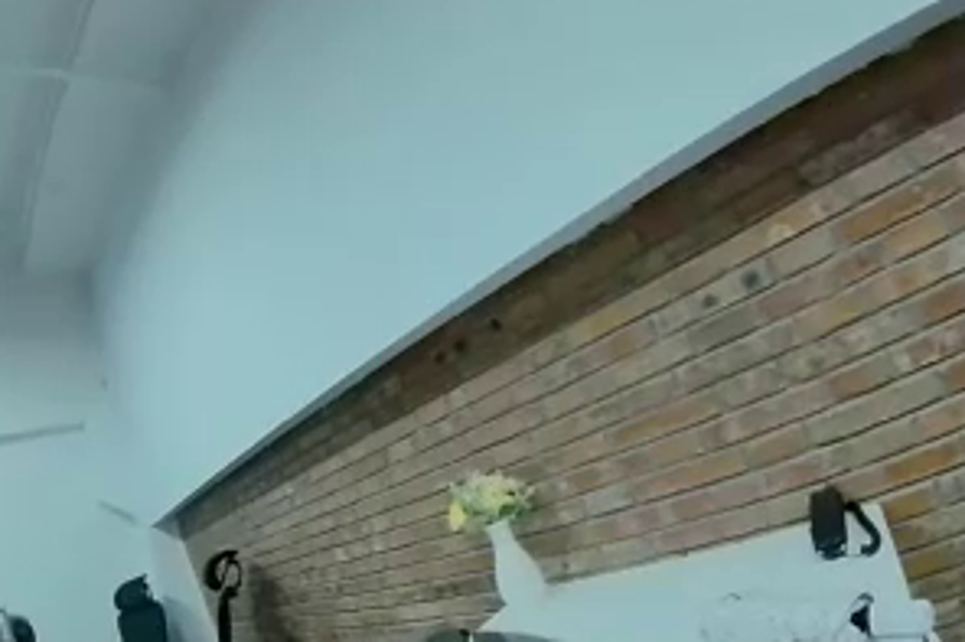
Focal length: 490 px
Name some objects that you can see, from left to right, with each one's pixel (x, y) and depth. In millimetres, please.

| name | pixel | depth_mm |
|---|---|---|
| yellow flower bouquet | [480, 500] | 1049 |
| white vase | [519, 581] | 1028 |

